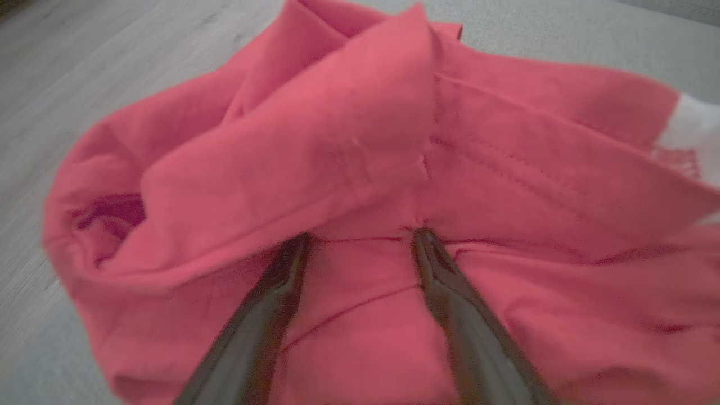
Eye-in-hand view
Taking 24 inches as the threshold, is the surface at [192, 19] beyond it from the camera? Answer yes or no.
Yes.

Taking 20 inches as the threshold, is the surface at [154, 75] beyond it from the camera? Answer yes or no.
Yes.

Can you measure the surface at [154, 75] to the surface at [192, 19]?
Around 262 millimeters.

